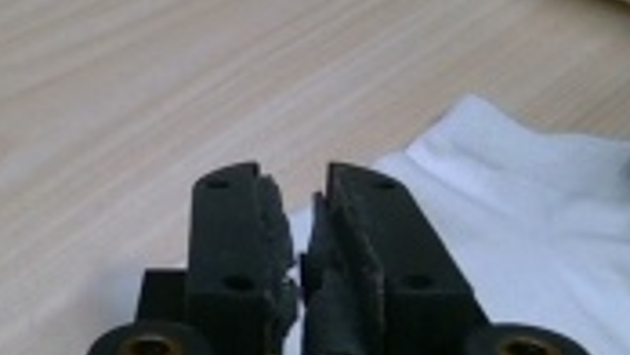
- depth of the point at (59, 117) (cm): 21
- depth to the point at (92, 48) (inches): 9
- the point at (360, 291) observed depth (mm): 89
